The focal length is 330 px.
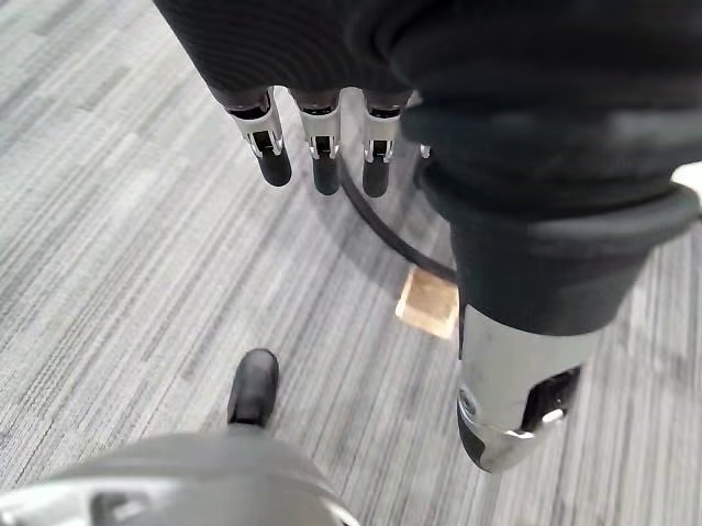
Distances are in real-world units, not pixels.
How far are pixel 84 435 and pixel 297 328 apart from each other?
0.33m

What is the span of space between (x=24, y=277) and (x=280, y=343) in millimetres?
409

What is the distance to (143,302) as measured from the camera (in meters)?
0.55

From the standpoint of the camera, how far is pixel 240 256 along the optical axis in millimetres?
589

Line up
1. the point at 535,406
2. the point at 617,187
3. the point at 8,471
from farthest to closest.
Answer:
the point at 8,471 → the point at 535,406 → the point at 617,187

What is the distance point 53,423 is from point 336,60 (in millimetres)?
647

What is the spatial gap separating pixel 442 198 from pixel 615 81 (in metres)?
0.03

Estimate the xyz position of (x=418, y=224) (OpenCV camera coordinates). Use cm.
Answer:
(13.4, -7.6, 65.5)

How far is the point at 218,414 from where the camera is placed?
515 mm

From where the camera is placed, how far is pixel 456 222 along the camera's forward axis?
0.236 feet

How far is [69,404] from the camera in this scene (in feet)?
1.61

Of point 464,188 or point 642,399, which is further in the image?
point 642,399

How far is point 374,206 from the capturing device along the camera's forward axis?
2.151ft

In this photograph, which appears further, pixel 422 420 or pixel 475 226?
pixel 422 420

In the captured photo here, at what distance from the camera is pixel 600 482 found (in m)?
0.57

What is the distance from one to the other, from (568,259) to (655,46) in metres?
0.03

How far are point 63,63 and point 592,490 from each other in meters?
1.25

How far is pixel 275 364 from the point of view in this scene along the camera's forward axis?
543mm

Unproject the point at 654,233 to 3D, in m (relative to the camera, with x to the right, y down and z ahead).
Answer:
(0.052, -0.005, 0.056)

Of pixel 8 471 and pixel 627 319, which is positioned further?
pixel 627 319

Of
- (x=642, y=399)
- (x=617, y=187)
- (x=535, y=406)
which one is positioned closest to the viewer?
(x=617, y=187)

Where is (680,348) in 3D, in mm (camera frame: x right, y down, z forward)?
(699, 182, 675)

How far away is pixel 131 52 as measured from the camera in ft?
2.23
